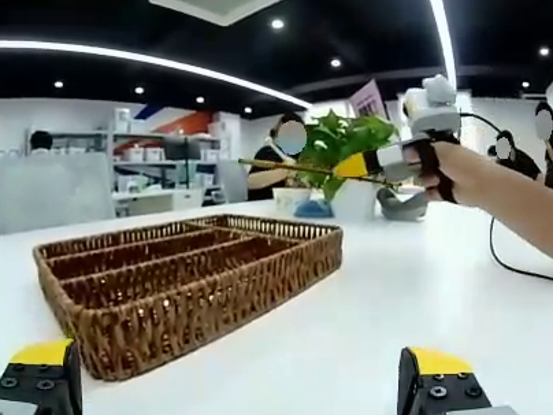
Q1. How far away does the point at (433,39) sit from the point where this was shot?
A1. 2833 millimetres

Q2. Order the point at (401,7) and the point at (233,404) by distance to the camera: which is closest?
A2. The point at (233,404)

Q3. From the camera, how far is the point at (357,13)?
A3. 2514 millimetres

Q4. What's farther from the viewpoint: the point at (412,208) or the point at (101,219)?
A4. The point at (101,219)

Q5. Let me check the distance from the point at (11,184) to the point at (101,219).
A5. 360 millimetres

